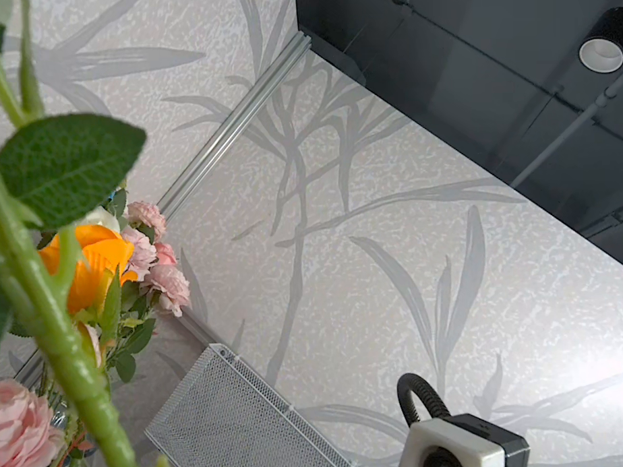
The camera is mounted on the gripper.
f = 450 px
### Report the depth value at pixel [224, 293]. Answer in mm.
The depth of pixel [224, 293] is 888 millimeters.

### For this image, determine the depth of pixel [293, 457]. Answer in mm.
From where the picture was taken, pixel [293, 457] is about 786 millimeters away.

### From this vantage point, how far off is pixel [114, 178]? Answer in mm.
The distance from the camera to pixel [114, 178] is 86 millimeters.

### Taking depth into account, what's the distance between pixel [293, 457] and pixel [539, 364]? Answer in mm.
Straight-line distance, pixel [293, 457] to pixel [539, 364]: 457 millimeters.

